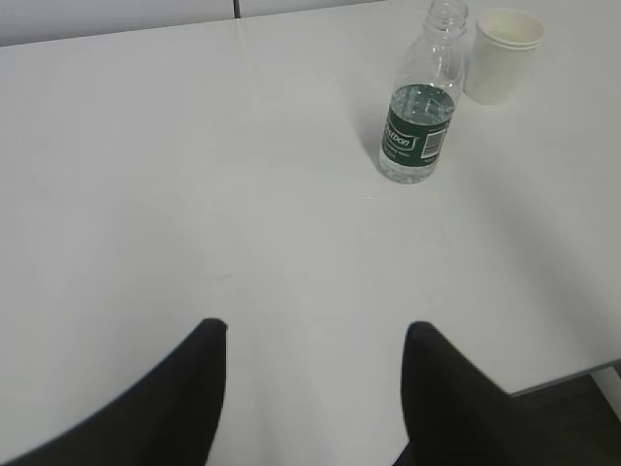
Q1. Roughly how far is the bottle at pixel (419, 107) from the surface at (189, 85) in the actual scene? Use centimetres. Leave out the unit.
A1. 29.5

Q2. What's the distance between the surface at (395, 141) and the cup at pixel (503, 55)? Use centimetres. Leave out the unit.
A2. 17.5

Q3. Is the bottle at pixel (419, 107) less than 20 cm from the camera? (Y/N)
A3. N

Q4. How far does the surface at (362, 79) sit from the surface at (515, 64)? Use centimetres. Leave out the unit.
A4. 17.2

